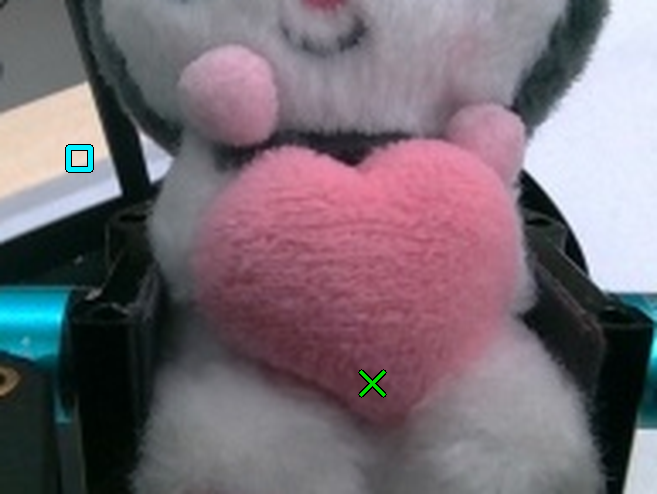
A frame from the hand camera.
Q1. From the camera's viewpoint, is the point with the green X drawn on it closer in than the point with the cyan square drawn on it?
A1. Yes.

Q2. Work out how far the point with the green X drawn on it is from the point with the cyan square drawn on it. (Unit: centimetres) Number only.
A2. 32.8

